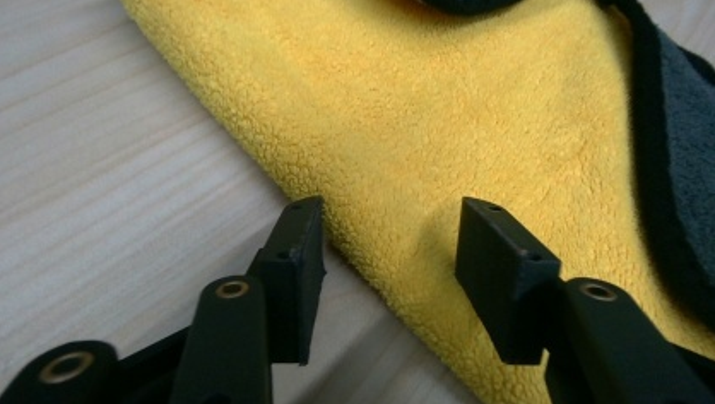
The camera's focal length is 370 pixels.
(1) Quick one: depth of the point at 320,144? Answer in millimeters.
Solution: 105 mm.
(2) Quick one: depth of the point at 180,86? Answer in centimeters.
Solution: 13.1 cm.
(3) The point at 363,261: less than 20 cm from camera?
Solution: Yes.
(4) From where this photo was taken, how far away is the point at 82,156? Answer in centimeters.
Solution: 11.5 cm.
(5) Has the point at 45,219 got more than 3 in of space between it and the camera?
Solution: Yes.
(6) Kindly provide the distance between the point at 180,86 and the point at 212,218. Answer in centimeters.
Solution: 5.3 cm.
